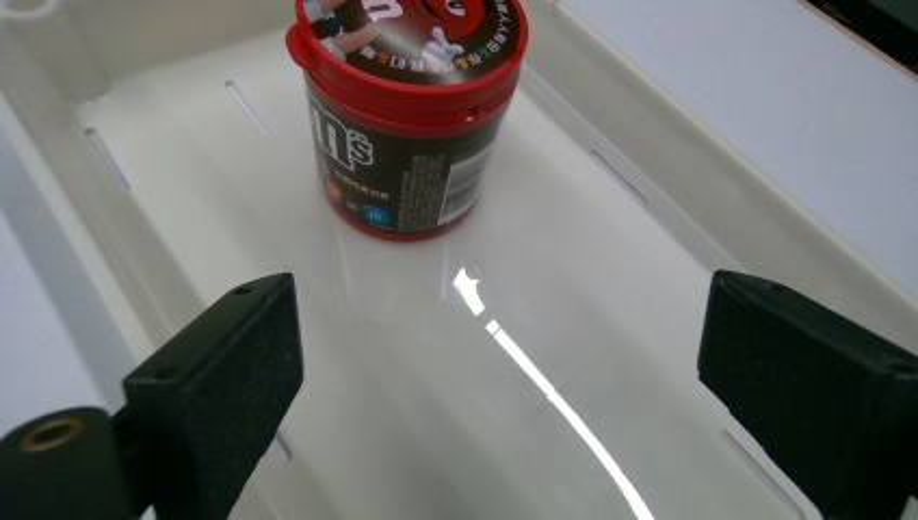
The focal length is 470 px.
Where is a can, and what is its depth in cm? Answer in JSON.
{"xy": [405, 120], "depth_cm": 12.4}
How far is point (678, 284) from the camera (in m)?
0.197
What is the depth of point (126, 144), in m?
0.180
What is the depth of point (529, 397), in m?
0.163
